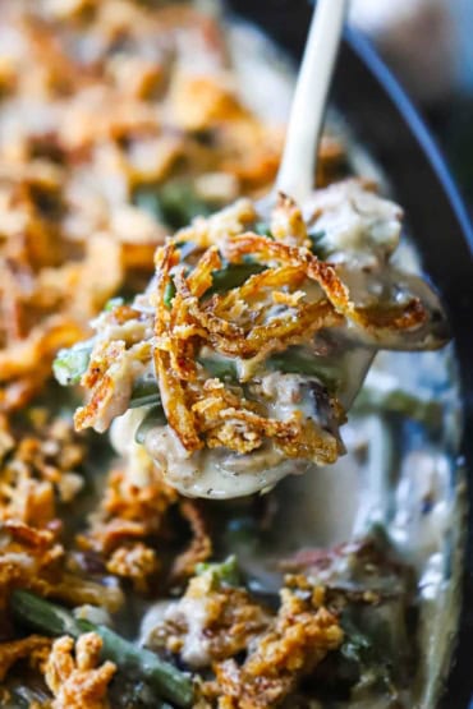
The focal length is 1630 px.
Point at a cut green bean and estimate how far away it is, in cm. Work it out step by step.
Pixel: (110, 645)
Edge pixels: (12, 595), (192, 693)
Apparent span = sqrt((192 - 12)**2 + (693 - 595)**2) = 205 px
Actual span ~ 4.2 cm
Depth = focal length * actual span / apparent span = 1630 * 4.2 / 205 = 33.4 cm
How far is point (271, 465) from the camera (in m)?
0.32
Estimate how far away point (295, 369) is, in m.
0.32
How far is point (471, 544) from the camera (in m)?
0.35
